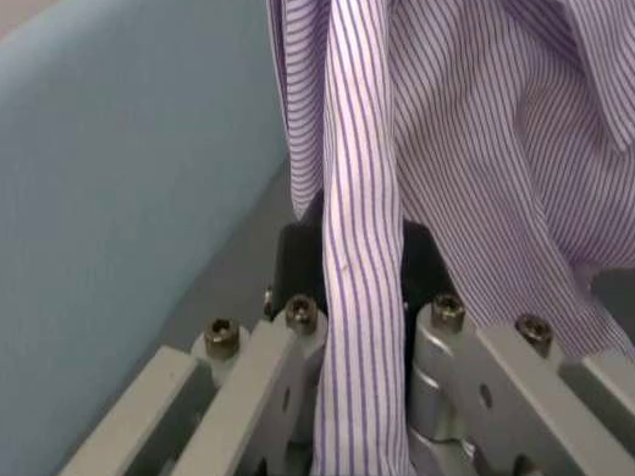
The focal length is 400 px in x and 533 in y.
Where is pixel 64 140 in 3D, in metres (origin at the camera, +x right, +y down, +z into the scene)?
(-0.366, -0.105, 0.557)

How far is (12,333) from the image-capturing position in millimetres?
541

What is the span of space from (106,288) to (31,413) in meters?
0.16

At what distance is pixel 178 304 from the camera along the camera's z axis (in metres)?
0.72

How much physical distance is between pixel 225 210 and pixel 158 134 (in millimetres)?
169

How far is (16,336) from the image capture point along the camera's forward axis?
0.55 meters

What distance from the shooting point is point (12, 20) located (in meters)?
0.51

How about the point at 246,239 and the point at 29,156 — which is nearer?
the point at 29,156

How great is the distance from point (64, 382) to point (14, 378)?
0.06 m

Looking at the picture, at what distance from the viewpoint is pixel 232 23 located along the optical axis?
0.73 meters

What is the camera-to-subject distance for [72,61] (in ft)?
1.82

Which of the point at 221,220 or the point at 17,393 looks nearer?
the point at 17,393

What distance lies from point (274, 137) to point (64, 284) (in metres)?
0.44

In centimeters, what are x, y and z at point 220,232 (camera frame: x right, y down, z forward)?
(-18.9, -0.8, 76.8)

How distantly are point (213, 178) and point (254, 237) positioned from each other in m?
0.11

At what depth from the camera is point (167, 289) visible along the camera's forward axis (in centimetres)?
70.0

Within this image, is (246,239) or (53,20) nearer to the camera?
(53,20)

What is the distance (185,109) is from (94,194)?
0.18 metres

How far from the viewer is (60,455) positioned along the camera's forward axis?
0.60 meters

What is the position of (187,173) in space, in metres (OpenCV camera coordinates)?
(-0.234, -0.086, 0.703)

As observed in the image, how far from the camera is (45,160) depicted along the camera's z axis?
544 mm
